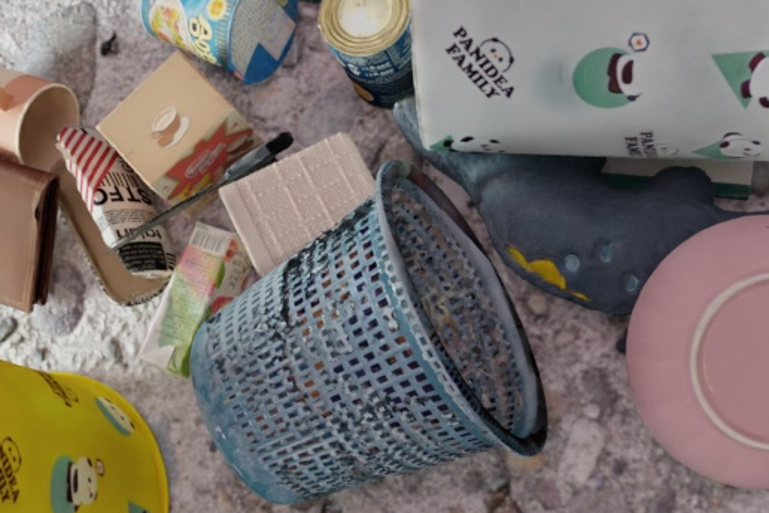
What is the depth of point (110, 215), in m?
1.111
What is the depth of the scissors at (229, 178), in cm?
108.5
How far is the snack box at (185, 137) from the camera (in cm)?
112.7
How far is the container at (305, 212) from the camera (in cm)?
107.7
